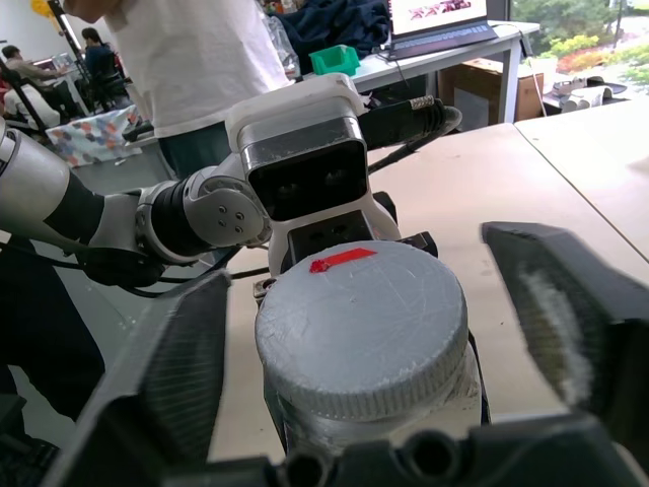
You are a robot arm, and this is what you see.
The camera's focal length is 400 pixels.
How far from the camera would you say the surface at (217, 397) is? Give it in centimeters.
8.1

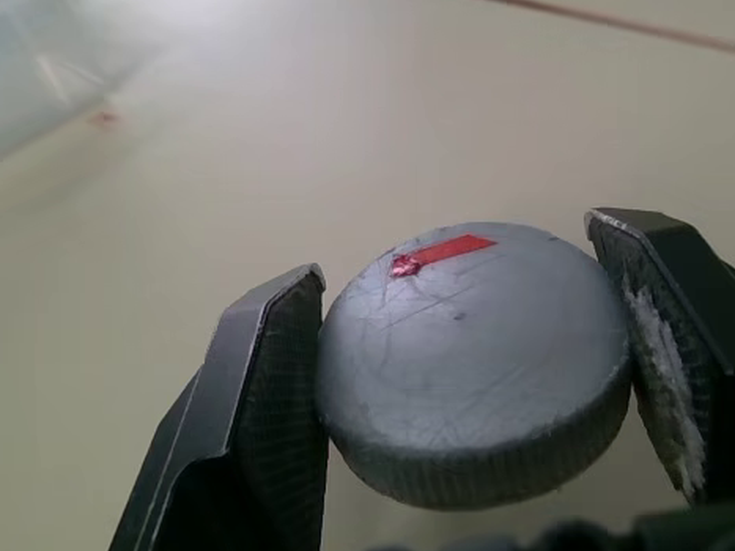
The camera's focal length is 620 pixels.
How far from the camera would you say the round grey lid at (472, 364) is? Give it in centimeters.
7.7

